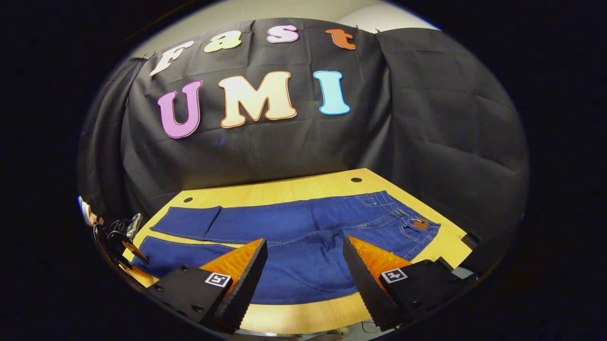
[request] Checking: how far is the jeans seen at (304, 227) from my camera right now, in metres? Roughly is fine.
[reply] 0.39
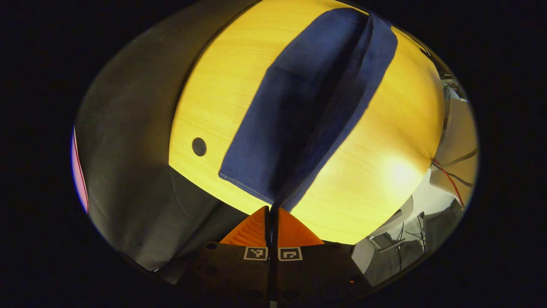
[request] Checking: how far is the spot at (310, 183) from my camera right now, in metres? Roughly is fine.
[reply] 0.29
